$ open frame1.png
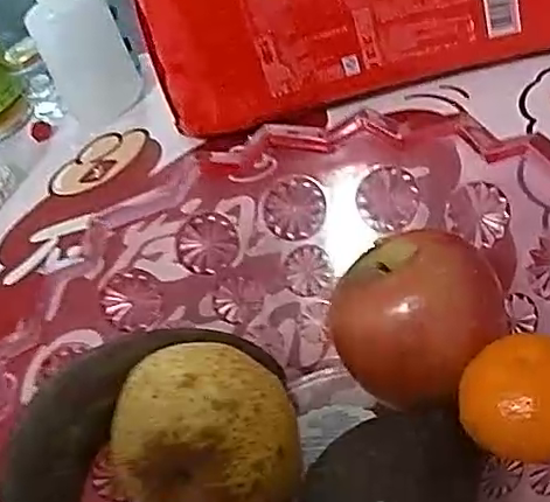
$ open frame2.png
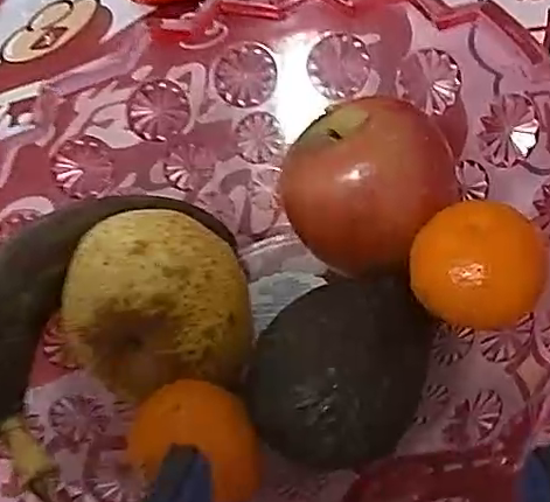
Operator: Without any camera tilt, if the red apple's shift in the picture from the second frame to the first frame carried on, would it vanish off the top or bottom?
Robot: Bottom
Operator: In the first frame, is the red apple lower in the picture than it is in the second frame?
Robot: Yes
